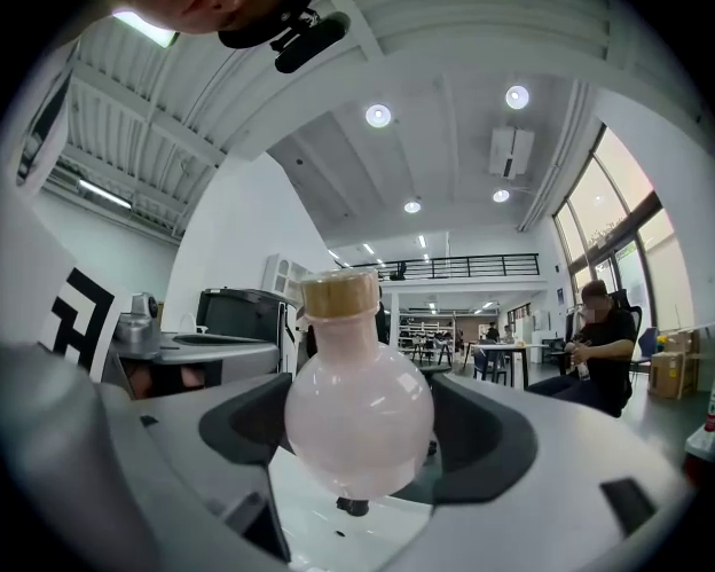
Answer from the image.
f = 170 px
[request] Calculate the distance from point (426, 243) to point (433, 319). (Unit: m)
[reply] Roughly 2.79 m.
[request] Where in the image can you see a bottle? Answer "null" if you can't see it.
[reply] (358, 422)
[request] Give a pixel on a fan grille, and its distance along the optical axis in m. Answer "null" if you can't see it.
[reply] null
